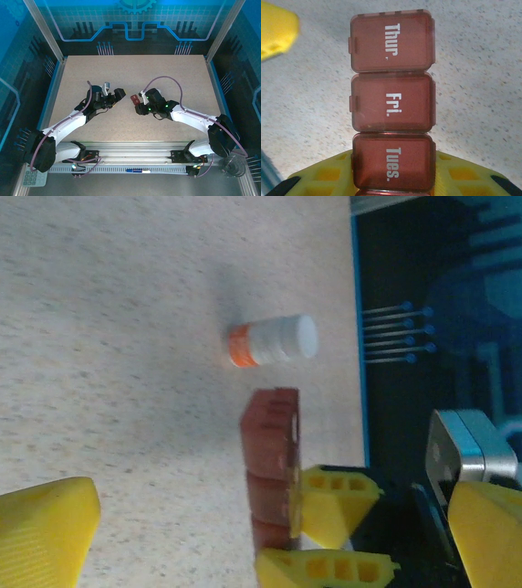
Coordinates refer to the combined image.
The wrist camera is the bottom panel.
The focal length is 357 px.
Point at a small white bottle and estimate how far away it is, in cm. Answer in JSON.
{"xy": [272, 341], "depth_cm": 32.3}
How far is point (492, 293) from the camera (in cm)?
66.1
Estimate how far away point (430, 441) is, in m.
0.189
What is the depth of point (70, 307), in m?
0.223
